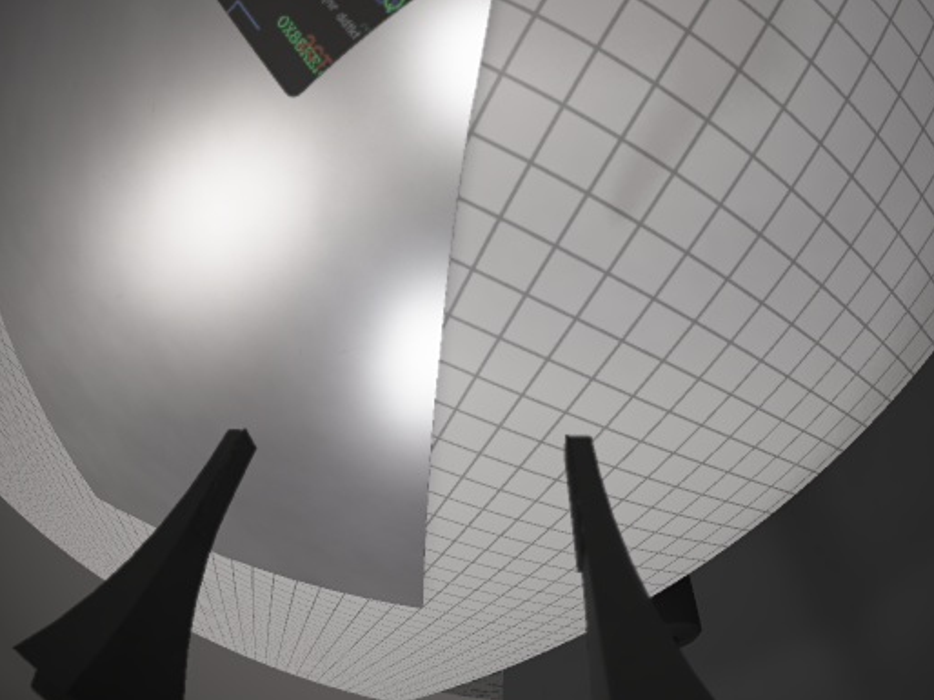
1. How distant is the surface at (x=560, y=175) from the gripper fingertips? (in cm)
The gap is 8.2 cm.
